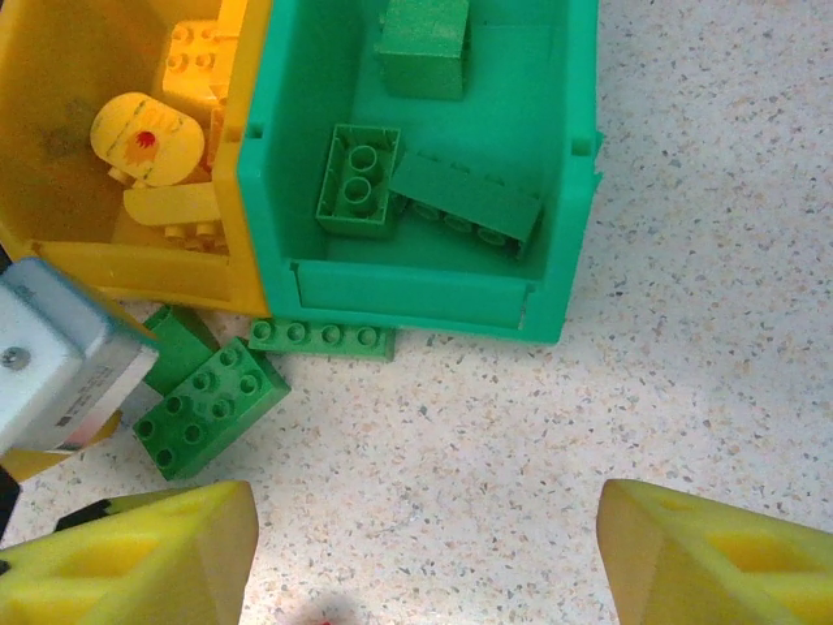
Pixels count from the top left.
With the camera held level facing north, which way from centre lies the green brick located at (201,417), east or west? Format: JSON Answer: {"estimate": "west"}
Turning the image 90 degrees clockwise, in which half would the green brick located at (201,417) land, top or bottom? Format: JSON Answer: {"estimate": "top"}
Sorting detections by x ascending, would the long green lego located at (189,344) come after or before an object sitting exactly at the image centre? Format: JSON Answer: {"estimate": "before"}
